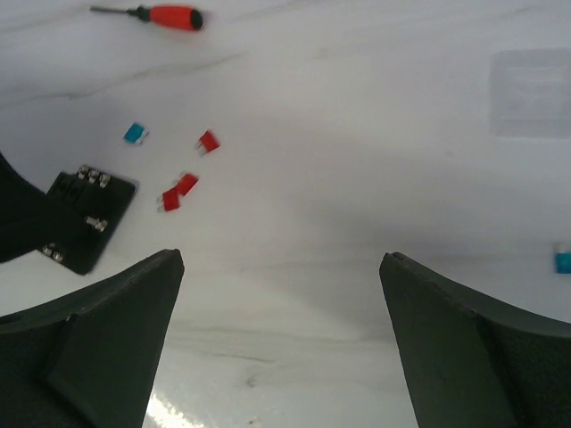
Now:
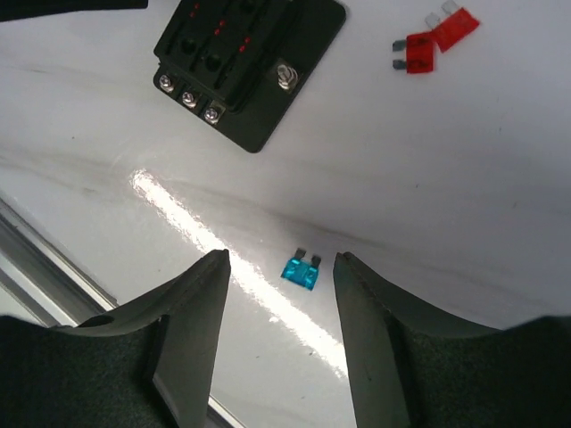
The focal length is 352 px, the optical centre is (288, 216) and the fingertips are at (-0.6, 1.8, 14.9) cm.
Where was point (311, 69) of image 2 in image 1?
[119, 219]
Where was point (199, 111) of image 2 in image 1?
[51, 254]
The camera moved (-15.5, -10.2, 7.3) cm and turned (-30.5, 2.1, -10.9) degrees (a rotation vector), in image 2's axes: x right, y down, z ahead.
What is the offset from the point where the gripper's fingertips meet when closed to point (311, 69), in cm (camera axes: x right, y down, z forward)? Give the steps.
In image 1: (119, 219)
Lens distortion: small
Without the rotation = (119, 219) rotated by (30.5, -2.1, 10.9) degrees = (93, -32)
Shift in x = 93 - 311 = -218 px
Pixels from centre = 93 - 288 = -195 px
Depth = (focal length × move right - pixels from centre × move ahead) / shift = (352 × (-15.5) - (-195) × 7.3) / (-218) = (-5456 - (-1423.5)) / (-218) = -4032.5 / (-218) = 18.5 cm
Right of the camera = (x - centre x) × depth / focal length = (311 - 288) × 18.5 / 352 = 1.2 cm
Down from the camera = (y - centre y) × depth / focal length = (69 - 216) × 18.5 / 352 = -7.7 cm
Offset = (right, down, depth) - fingertips = (1.2, -7.7, 18.5) - (-0.6, 1.8, 14.9) = (1.8, -9.5, 3.6) cm
Between the fingers? no
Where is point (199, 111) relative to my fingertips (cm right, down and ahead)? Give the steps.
In image 1: (51, 254)
Lens distortion: small
Without the rotation = (51, 254) rotated by (30.5, -2.1, 10.9) degrees = (15, -2)
Shift in x = 15 - 199 = -184 px
Pixels from centre = 15 - 288 = -273 px
Depth = (focal length × move right - pixels from centre × move ahead) / shift = (352 × (-15.5) - (-273) × 7.3) / (-184) = (-5456 - (-1992.9)) / (-184) = -3463.1 / (-184) = 18.8 cm
Right of the camera = (x - centre x) × depth / focal length = (199 - 288) × 18.8 / 352 = -4.8 cm
Down from the camera = (y - centre y) × depth / focal length = (111 - 216) × 18.8 / 352 = -5.6 cm
Offset = (right, down, depth) - fingertips = (-4.8, -5.6, 18.8) - (-0.6, 1.8, 14.9) = (-4.2, -7.4, 3.9) cm
Between the fingers? no
